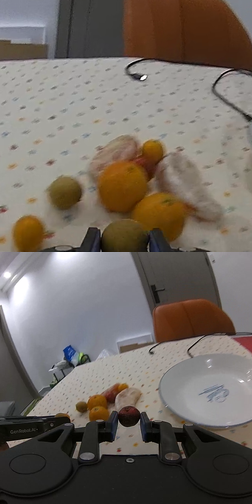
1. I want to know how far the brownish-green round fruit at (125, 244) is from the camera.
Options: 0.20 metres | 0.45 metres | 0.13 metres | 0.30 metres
0.13 metres
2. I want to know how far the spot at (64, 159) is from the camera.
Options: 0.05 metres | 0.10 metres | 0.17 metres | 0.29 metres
0.29 metres
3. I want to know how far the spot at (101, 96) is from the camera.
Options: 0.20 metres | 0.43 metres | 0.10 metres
0.43 metres
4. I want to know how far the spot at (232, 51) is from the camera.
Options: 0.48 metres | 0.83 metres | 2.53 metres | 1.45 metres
0.83 metres
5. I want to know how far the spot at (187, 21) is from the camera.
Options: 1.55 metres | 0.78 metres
0.78 metres
